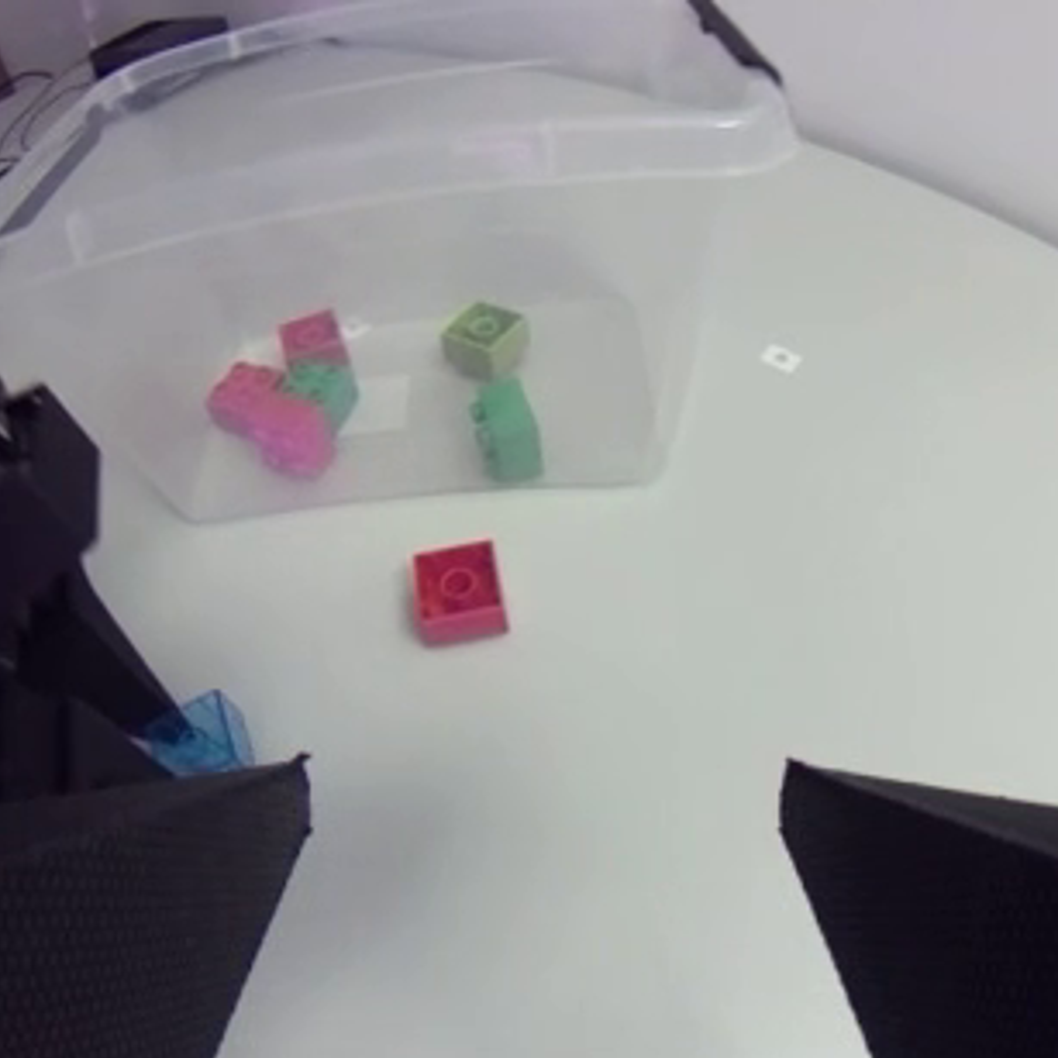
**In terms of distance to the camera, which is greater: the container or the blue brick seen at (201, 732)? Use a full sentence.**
Measured from the camera, the farther of the container and the blue brick seen at (201, 732) is the blue brick.

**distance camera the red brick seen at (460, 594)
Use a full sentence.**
The z-distance from the camera to the red brick seen at (460, 594) is 29.1 centimetres.

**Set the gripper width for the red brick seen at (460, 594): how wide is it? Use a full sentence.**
The real width of the red brick seen at (460, 594) is roughly 3.4 centimetres.

